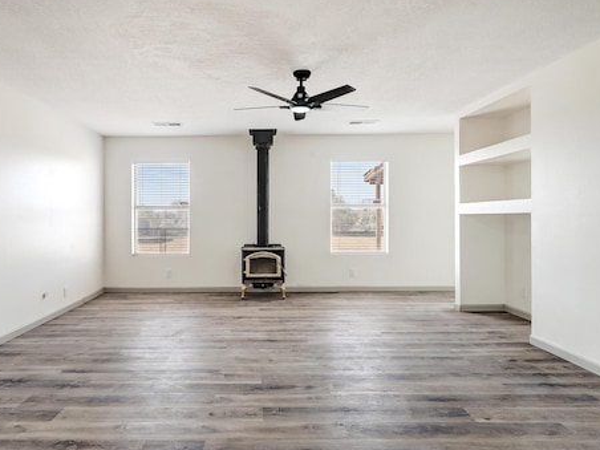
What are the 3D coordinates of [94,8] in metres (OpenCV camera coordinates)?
(-1.27, -1.33, 2.44)

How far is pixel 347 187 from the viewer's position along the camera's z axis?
6.89m

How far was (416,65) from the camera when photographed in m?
3.70

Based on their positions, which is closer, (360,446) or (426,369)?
(360,446)

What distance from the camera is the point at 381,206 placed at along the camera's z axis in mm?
6914

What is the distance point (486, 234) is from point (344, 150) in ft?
8.04

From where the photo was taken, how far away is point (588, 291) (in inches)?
136

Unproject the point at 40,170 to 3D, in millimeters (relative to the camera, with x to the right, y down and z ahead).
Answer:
(-2925, -613, 4394)

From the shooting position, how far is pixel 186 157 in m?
6.55

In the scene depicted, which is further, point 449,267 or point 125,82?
point 449,267

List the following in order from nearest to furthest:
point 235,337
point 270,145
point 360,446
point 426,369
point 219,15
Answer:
1. point 360,446
2. point 219,15
3. point 426,369
4. point 235,337
5. point 270,145

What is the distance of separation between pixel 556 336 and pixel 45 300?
5151mm

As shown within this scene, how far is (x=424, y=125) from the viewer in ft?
20.4

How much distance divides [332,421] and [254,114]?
391cm

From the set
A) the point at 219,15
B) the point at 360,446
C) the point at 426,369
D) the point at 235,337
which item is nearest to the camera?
the point at 360,446

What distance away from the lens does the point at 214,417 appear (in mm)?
2414

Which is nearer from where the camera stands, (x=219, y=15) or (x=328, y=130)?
(x=219, y=15)

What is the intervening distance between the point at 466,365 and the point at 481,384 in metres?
0.39

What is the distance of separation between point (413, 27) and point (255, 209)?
163 inches

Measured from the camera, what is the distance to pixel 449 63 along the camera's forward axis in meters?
3.67

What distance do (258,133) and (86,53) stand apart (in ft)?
10.8

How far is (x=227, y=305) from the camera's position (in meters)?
5.63

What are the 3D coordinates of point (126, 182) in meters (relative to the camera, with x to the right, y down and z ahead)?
(-2.81, -0.69, 6.47)
